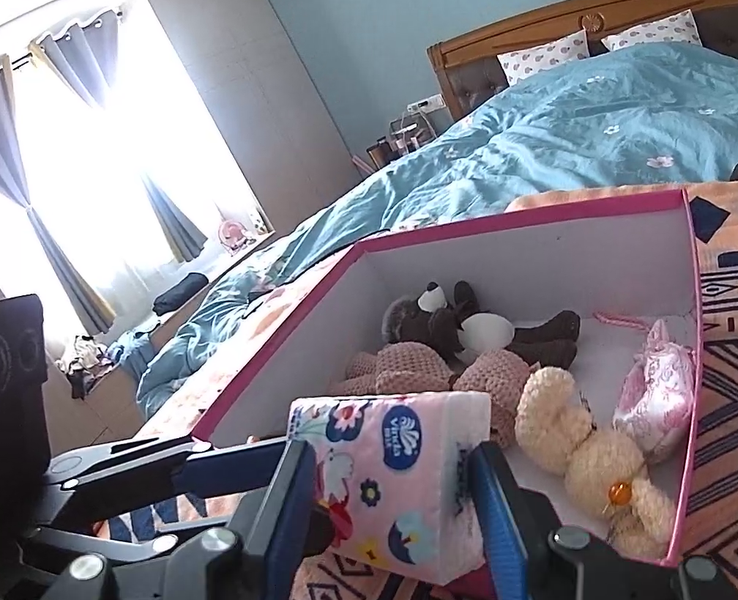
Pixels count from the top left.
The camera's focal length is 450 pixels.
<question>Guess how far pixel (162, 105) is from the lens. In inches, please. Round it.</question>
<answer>91 in.</answer>
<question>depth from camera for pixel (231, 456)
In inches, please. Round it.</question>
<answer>6 in.</answer>
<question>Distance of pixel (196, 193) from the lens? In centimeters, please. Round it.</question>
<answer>253 cm.</answer>
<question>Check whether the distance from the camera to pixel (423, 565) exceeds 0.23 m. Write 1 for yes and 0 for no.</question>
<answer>0</answer>
